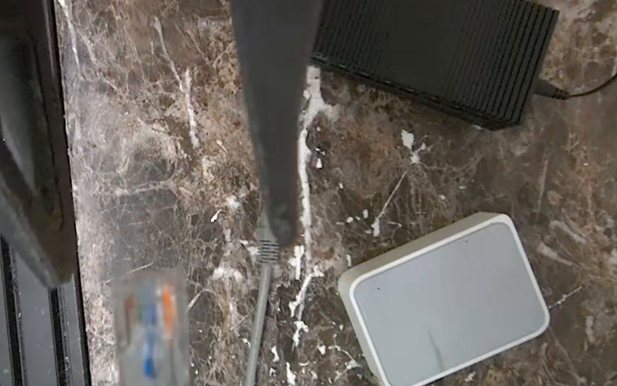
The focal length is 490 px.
Seen from the camera, the small white box @ (445,301) lies at a depth of 33 cm.
The 3D distance between the spot at pixel (36,352) and the spot at pixel (537,285) comes to 32 cm.
The segment joining the black ribbed box @ (438,35) and the small white box @ (445,301) has a length of 15 cm.
The black ribbed box @ (438,35) appears at a camera distance of 32 cm.
